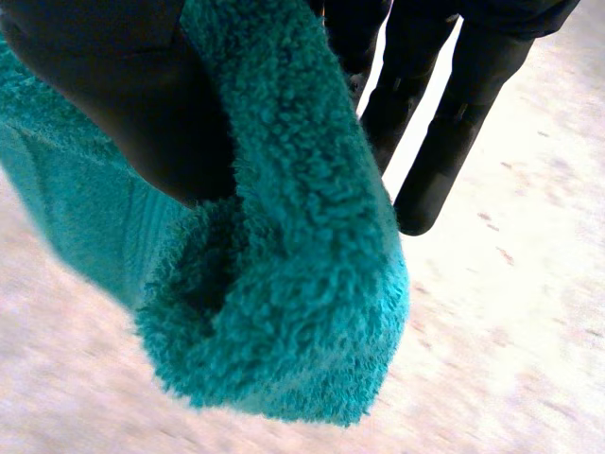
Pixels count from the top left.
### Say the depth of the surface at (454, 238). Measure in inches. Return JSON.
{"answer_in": 23.6}

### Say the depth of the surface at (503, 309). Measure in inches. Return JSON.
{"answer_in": 22.5}

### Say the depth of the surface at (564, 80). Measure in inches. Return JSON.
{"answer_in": 32.1}

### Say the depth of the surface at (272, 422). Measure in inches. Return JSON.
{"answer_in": 17.8}

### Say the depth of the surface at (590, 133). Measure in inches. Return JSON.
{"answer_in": 30.2}

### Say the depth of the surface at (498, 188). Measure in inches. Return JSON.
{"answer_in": 26.1}

